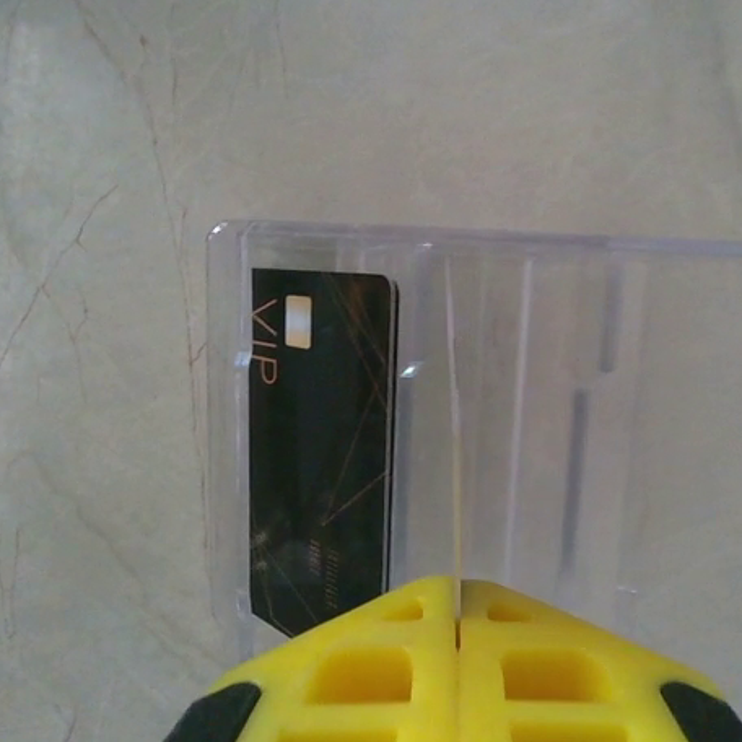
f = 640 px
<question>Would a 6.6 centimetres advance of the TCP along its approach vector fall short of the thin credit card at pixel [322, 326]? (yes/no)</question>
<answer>No</answer>
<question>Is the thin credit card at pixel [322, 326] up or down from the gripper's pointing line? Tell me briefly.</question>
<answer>It's up in the gripper's frame.</answer>
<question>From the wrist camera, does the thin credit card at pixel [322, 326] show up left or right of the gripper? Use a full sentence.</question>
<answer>To bring the tool in line with the thin credit card at pixel [322, 326], nudge it left.</answer>
